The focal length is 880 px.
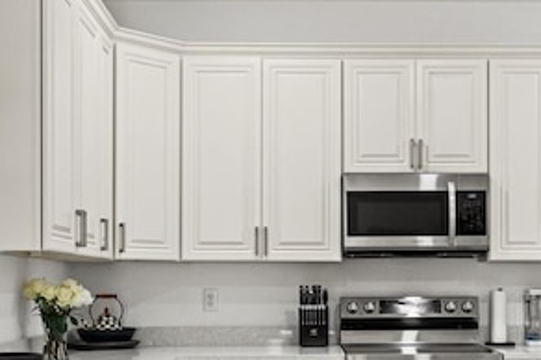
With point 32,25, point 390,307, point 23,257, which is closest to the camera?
point 32,25

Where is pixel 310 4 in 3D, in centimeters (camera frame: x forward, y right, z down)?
(493, 22, -95)

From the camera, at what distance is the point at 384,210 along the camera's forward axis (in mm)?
4451

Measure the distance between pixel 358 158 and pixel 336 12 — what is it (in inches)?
35.4

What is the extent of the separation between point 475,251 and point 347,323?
79 cm

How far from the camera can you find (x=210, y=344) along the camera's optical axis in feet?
15.6

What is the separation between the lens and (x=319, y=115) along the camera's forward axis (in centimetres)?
456

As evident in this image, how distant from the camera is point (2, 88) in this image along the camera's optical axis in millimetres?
3215

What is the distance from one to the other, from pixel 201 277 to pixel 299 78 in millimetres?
1199

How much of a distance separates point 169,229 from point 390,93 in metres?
1.32

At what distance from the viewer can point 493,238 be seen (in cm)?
446

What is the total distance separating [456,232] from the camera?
4.42m

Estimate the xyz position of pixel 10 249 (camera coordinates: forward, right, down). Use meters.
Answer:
(3.19, -0.93, 0.25)

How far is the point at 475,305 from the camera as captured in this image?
4652 mm

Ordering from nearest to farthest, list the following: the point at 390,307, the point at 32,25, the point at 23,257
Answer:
the point at 32,25 < the point at 23,257 < the point at 390,307

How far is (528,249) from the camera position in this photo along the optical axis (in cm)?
446

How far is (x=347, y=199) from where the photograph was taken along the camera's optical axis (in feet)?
14.6

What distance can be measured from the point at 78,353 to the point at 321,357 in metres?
1.16

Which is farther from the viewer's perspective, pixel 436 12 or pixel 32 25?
pixel 436 12

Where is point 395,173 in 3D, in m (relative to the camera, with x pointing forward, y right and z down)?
(4.49, 0.64, -0.03)

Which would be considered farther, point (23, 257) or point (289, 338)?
point (289, 338)

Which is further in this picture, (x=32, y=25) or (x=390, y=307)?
(x=390, y=307)

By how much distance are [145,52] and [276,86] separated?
2.22ft
